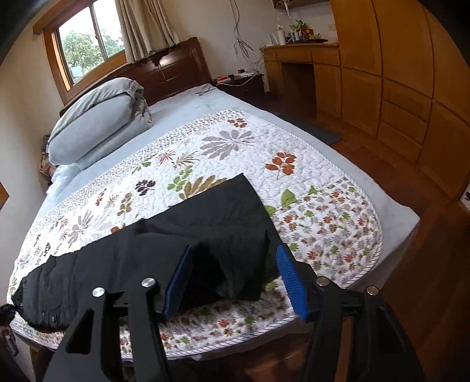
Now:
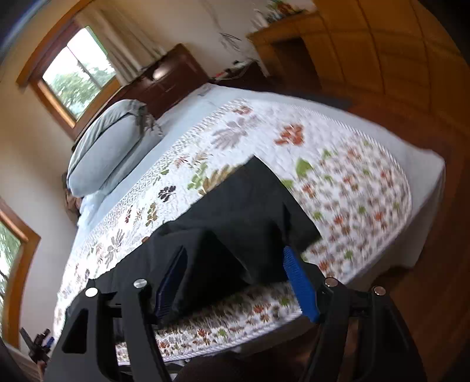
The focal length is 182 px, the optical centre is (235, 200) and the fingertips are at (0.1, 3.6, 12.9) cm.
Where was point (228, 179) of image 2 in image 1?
[211, 190]
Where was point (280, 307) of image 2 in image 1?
[244, 324]
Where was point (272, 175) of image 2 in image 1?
[256, 198]
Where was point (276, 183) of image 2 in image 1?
[260, 208]
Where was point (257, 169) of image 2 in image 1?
[243, 189]
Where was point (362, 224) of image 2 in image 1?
[333, 262]
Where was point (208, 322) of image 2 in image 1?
[172, 328]
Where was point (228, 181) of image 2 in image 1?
[211, 192]
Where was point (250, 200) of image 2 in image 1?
[231, 218]
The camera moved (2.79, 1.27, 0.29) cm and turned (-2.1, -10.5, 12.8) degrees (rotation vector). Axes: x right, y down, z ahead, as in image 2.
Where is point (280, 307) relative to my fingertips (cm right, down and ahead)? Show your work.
In image 1: (244, 324)
Lens distortion: large, but it has little effect on this depth
Without the rotation = (244, 324) rotated by (2.1, 10.5, -12.8) degrees = (305, 310)
Shift in x = 305 − 280 = 25 px
Pixels from centre = 305 − 235 = 70 px
Depth = (focal length × move right − pixels from centre × move ahead) / shift = (182 × 2.79 − 70 × 0.29) / 25 = (507.78 − 20.3) / 25 = 487.48 / 25 = 19.5 cm
Right of the camera ≈ 5.6 cm
Down from the camera ≈ 13.5 cm
Offset = (right, down, depth) − fingertips = (5.6, 13.5, 19.5) − (0.1, 3.6, 12.9) = (5.5, 9.9, 6.6) cm
Between the fingers? no
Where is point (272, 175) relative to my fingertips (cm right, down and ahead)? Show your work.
In image 1: (256, 198)
Lens distortion: small
Without the rotation = (256, 198) rotated by (2.1, 10.5, -12.8) degrees = (289, 183)
Shift in x = 289 − 272 = 17 px
Pixels from centre = 289 − 235 = 54 px
Depth = (focal length × move right − pixels from centre × move ahead) / shift = (182 × 2.79 − 54 × 0.29) / 17 = (507.78 − 15.66) / 17 = 492.12 / 17 = 28.9 cm
Right of the camera = (x − centre x) × depth / focal length = (272 − 235) × 28.9 / 182 = 5.9 cm
Down from the camera = (y − centre y) × depth / focal length = (175 − 200) × 28.9 / 182 = -4.0 cm
Offset = (right, down, depth) − fingertips = (5.9, -4.0, 28.9) − (0.1, 3.6, 12.9) = (5.8, -7.6, 16.0) cm
Between the fingers? no
